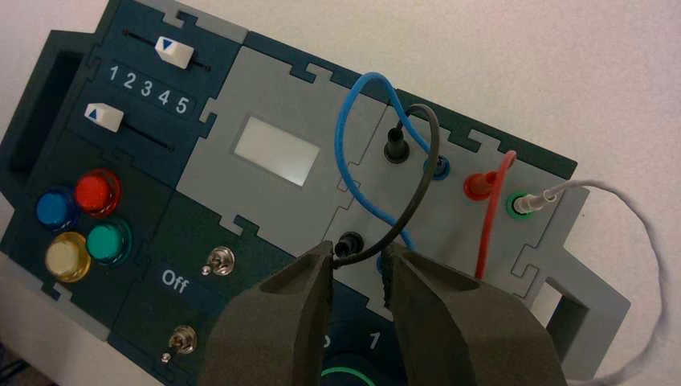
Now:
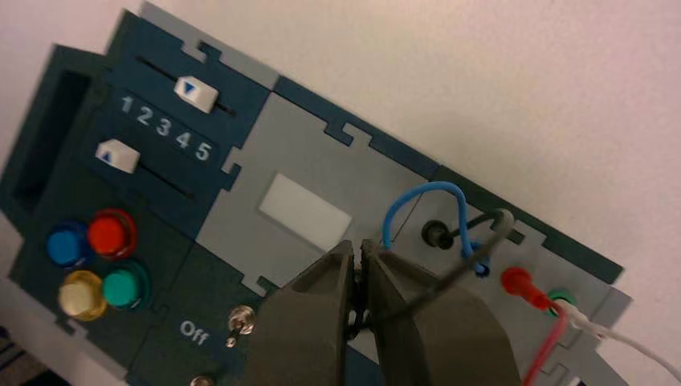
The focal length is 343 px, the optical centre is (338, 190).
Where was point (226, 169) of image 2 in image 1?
[203, 119]
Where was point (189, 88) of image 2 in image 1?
[167, 43]
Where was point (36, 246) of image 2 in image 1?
[26, 213]
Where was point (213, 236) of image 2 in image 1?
[192, 184]
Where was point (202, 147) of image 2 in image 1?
[181, 101]
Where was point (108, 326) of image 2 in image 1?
[91, 284]
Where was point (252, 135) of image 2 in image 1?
[226, 85]
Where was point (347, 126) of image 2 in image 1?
[310, 66]
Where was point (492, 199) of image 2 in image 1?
[450, 114]
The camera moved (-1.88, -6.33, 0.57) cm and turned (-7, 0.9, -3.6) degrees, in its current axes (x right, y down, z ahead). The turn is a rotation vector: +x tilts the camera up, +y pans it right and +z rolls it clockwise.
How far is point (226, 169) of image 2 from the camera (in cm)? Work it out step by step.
Same point in image 1: (203, 119)
Lens distortion: small
Without the rotation = (203, 119) rotated by (7, -0.9, 3.6) degrees = (198, 64)
Shift in y = 64 − 169 = -105 px
Pixels from centre = 64 − 190 = -126 px
Depth = (focal length × move down − pixels from centre × move ahead) / shift = (343 × (-6.33) − (-126) × 0.57) / (-105) = (-2171.19 − (-71.82)) / (-105) = -2099.37 / (-105) = 20.0 cm
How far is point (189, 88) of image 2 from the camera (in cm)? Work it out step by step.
Same point in image 1: (167, 43)
Lens distortion: small
Without the rotation = (167, 43) rotated by (7, -0.9, 3.6) degrees = (160, -23)
Shift in y = -23 − 88 = -111 px
Pixels from centre = -23 − 190 = -213 px
Depth = (focal length × move down − pixels from centre × move ahead) / shift = (343 × (-6.33) − (-213) × 0.57) / (-111) = (-2171.19 − (-121.41)) / (-111) = -2049.78 / (-111) = 18.5 cm
